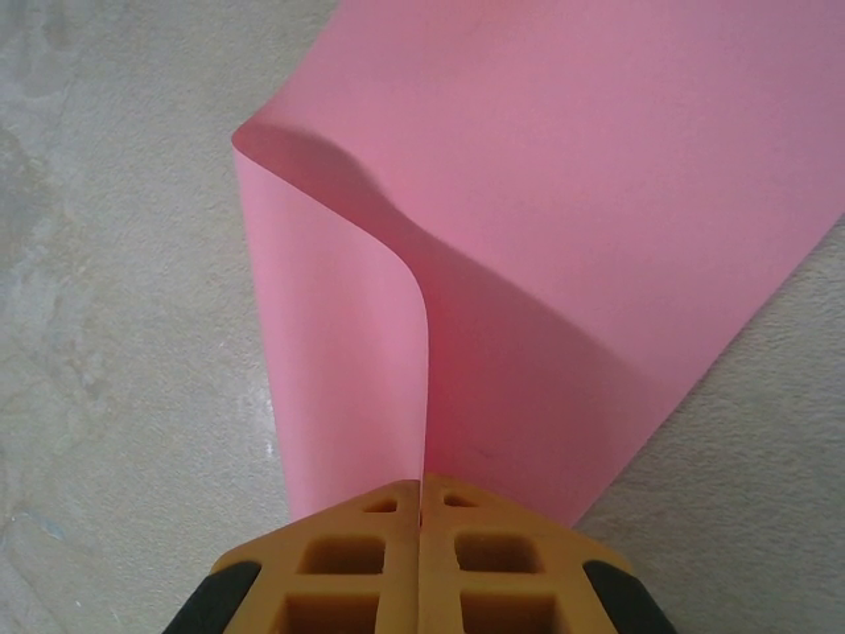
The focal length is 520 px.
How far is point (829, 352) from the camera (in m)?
0.077
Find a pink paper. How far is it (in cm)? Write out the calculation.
Position in the image: (523, 210)
Edge pixels: (254, 261), (798, 261)
Size in pixels = 798 − 254 = 544 px
Physical size ≈ 10.1 cm
Depth = focal length × physical size ÷ size in pixels = 520 × 10.1 ÷ 544 = 9.7 cm
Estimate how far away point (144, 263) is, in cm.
12.9
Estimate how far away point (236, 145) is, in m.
0.119
